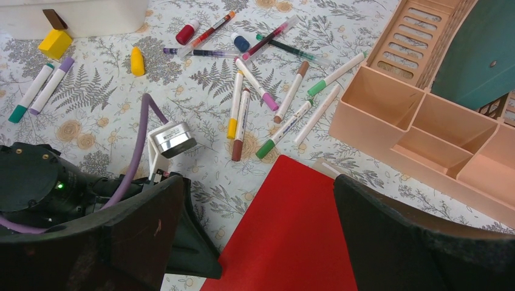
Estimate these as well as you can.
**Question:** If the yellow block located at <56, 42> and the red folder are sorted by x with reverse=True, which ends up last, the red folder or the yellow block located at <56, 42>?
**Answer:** the yellow block

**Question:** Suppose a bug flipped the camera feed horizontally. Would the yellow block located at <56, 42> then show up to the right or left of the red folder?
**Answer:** right

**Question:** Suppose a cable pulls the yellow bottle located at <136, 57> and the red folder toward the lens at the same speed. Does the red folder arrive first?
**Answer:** yes

